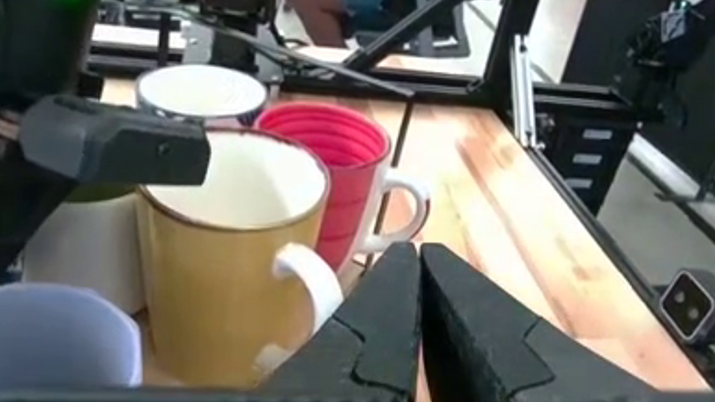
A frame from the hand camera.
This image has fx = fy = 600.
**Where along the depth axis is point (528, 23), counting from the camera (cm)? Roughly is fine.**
Approximately 76 cm.

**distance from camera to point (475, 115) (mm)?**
Approximately 815 mm.

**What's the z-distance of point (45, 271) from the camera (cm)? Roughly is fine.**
Approximately 30 cm.

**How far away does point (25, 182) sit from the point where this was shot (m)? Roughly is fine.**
Approximately 0.23 m.

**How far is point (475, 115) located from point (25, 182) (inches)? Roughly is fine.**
Approximately 26 in.

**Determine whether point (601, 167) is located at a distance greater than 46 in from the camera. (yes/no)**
No.

